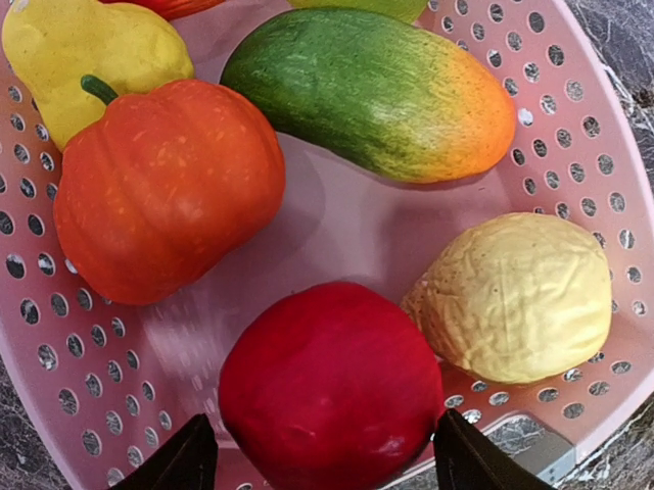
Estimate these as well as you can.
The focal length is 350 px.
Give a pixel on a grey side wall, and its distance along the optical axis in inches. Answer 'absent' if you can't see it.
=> absent
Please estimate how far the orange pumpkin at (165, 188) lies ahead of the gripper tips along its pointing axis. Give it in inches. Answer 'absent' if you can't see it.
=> About 0.5in along the axis.
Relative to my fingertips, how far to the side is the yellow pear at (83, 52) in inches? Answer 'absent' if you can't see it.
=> It comes to 3.1in to the left.
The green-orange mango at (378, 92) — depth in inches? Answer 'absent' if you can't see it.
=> I'd say 4.2in.
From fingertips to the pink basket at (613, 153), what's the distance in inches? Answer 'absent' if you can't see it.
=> That's about 5.3in.
